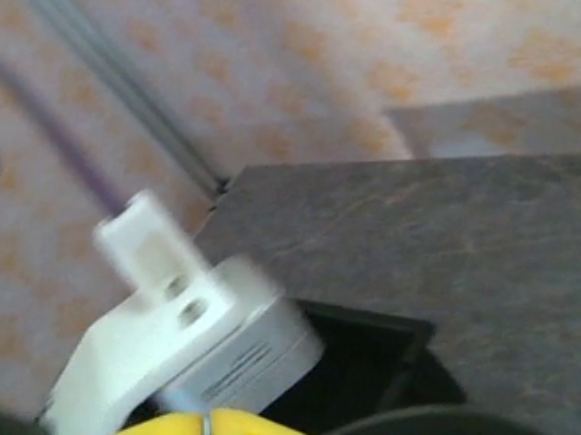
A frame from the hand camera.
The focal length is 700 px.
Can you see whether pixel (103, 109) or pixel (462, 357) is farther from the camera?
pixel (103, 109)

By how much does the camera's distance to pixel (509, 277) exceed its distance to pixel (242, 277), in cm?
36.4

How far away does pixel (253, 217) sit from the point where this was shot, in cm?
81.0

